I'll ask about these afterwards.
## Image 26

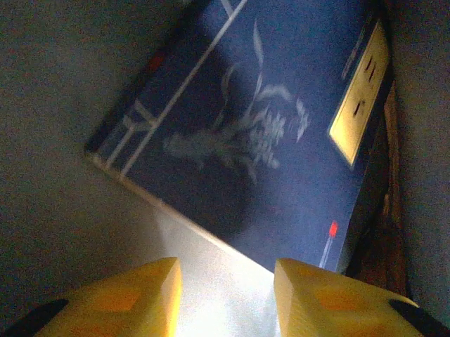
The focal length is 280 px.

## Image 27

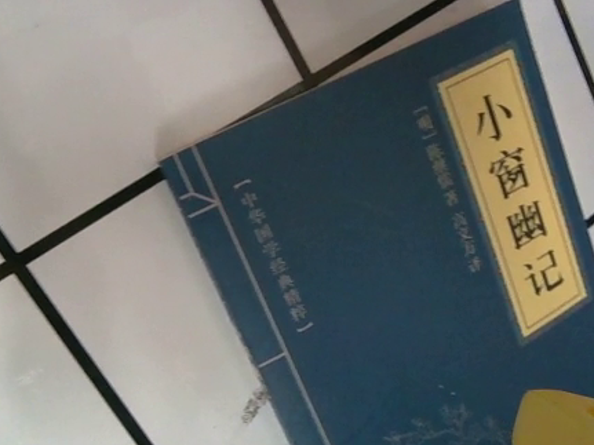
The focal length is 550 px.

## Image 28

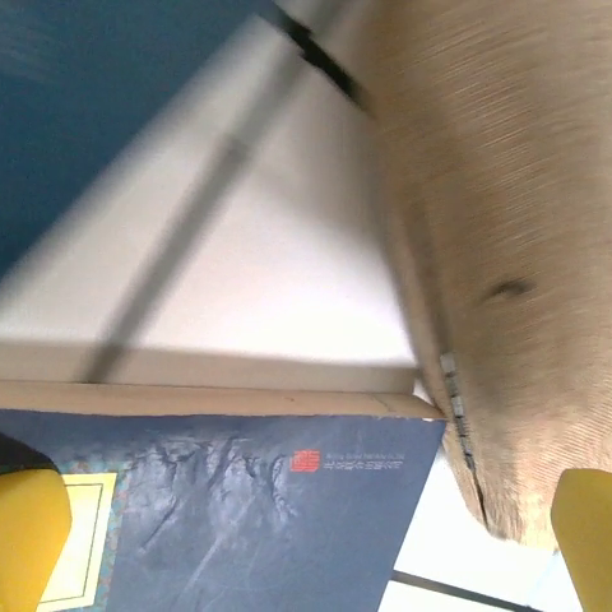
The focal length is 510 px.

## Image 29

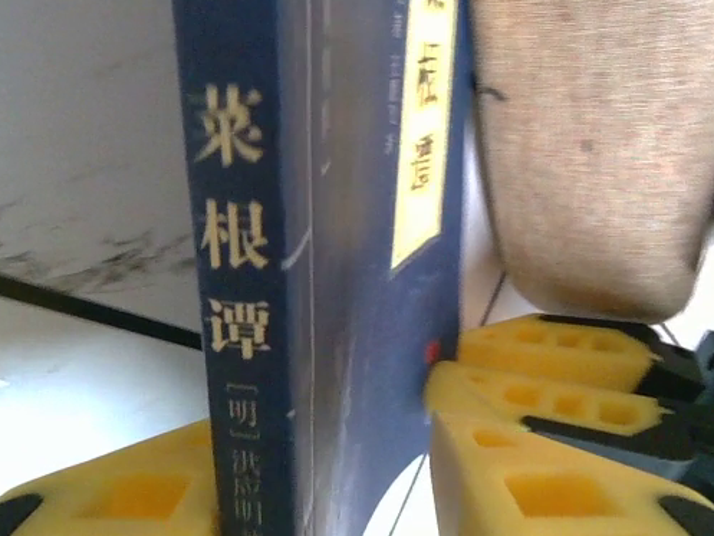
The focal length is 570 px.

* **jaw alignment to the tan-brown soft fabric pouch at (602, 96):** right: 2.6 inches, up: 1.5 inches
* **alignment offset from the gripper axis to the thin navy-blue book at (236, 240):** left: 0.4 inches, up: 1.9 inches
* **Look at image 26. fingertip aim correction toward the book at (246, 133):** right: 0.3 inches, up: 1.4 inches
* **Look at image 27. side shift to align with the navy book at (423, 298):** right: 2.2 inches
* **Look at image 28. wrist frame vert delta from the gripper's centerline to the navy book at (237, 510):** down: 0.7 inches
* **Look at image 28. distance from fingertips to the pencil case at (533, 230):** 2.5 inches
